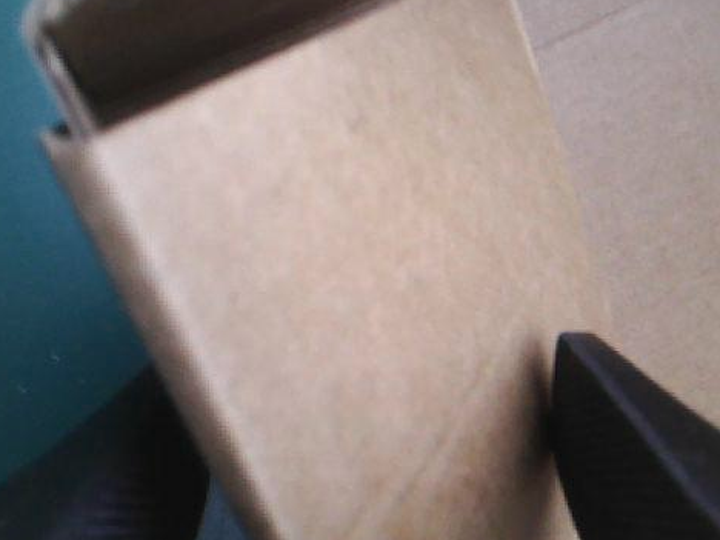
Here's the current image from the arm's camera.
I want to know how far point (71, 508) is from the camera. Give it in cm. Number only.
7.8
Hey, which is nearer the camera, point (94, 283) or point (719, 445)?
point (719, 445)
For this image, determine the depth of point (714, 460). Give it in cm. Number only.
8.1
